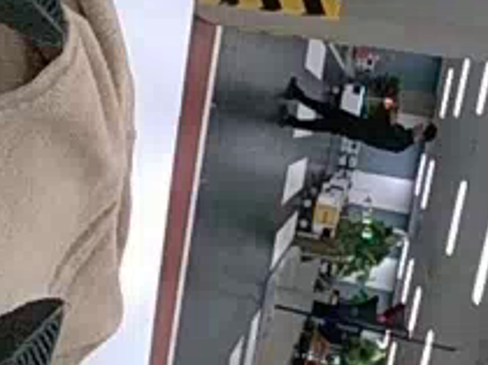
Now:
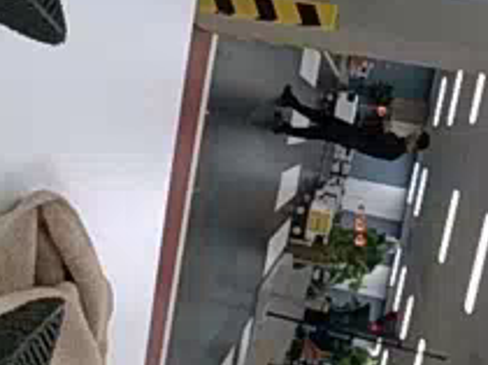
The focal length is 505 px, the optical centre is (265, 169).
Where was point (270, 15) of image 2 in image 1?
[274, 4]
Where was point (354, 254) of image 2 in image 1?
[361, 247]
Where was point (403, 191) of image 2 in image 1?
[410, 183]
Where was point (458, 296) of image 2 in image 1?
[466, 287]
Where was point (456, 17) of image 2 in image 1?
[461, 4]
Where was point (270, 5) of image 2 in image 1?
out of view
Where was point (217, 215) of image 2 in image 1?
[223, 207]
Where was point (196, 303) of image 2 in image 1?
[204, 295]
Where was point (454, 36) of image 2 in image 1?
[459, 22]
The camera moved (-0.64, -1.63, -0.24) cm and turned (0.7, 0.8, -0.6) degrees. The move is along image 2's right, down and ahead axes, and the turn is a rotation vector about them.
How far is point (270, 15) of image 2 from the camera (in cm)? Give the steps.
Same point in image 1: (274, 4)
Lens distortion: small
Without the rotation = (274, 4) rotated by (-0.7, -0.8, 0.6) degrees = (269, 11)
Parallax in y = 11 − 15 = -4 px, too small to triangulate
Estimated depth ≈ 216.3 cm
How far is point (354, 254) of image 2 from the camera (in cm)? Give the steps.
Same point in image 1: (361, 247)
Lens distortion: small
Without the rotation = (361, 247) rotated by (-0.7, -0.8, 0.6) degrees = (353, 254)
Parallax in x = 353 − 354 = -1 px, too small to triangulate
Estimated depth ≈ 932.4 cm
